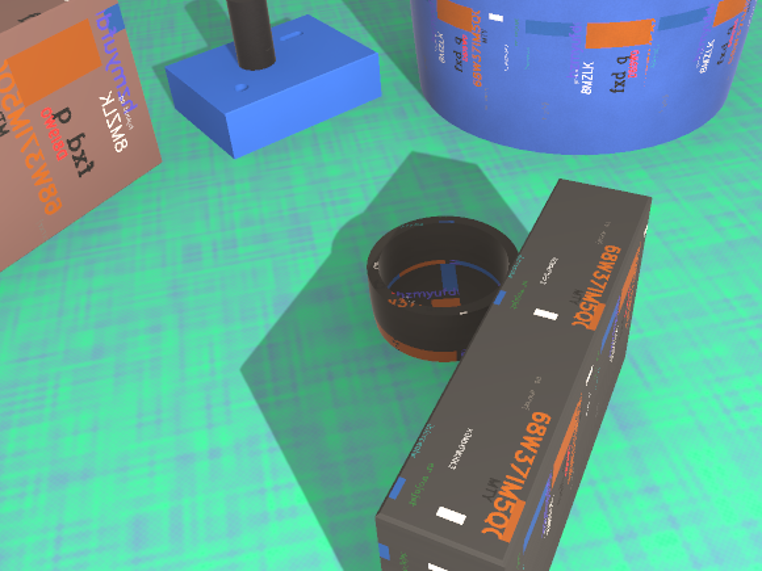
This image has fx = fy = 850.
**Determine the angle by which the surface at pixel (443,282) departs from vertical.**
Around 90°.

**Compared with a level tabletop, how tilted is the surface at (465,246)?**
Around 88°.

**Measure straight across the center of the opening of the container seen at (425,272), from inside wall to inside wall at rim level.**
Around 0.045 metres.

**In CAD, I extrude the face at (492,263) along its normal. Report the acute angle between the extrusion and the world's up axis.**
Around 87°.

